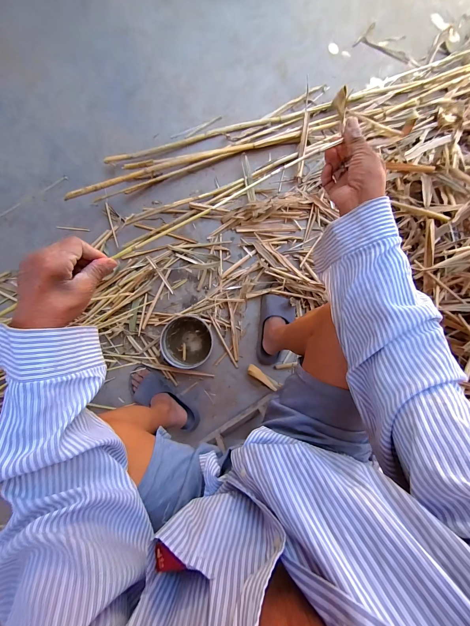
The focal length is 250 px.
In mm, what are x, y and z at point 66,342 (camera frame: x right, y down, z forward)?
(-202, 36, 296)

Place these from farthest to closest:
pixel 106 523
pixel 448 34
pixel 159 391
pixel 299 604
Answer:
pixel 448 34 > pixel 159 391 > pixel 106 523 > pixel 299 604

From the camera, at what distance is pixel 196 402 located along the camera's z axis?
820 mm

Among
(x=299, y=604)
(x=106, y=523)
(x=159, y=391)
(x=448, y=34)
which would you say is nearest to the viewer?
(x=299, y=604)

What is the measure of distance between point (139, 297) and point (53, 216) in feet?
1.31

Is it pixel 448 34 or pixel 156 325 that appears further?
pixel 448 34

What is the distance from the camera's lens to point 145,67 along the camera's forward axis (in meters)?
0.85

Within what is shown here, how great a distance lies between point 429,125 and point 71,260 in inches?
49.46

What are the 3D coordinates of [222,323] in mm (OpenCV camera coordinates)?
(-42, 37, 829)

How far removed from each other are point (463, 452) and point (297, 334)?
0.35 metres

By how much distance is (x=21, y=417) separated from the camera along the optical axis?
0.847 feet

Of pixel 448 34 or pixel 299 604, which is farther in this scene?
pixel 448 34

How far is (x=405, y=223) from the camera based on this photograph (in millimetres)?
813

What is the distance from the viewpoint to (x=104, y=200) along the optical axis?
2.720 ft

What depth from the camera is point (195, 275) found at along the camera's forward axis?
843 millimetres

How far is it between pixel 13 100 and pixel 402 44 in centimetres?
151.9

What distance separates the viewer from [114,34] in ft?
2.81

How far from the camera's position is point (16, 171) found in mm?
830

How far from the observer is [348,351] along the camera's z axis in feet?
1.16

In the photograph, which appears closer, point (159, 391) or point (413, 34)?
point (159, 391)

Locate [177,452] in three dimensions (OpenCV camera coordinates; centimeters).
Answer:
(-10.7, 26.0, 46.0)

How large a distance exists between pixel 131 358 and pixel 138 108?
2.818ft

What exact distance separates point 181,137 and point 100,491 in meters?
1.00
